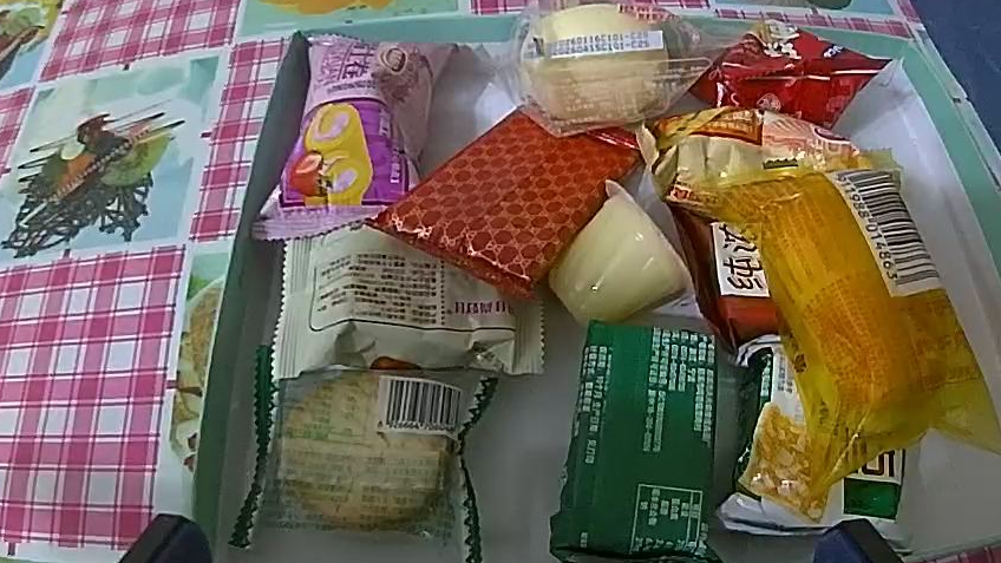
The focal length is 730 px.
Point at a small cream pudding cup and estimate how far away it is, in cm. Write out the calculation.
Location: (617, 262)
Edge pixels: (563, 306), (662, 232)
Apparent span = √((662 - 563)² + (306 - 232)²) = 124 px
Actual span ≈ 4.0 cm
Depth = focal length × actual span / apparent span = 730 × 4.0 / 124 = 23.5 cm
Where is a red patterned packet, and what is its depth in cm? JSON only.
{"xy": [517, 197], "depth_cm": 24.4}
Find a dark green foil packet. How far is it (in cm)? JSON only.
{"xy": [641, 445], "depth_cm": 20.0}
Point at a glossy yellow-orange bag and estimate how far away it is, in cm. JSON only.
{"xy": [848, 303], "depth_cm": 17.8}
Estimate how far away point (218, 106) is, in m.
0.315
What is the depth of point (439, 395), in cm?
21.7
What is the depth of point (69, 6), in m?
0.358
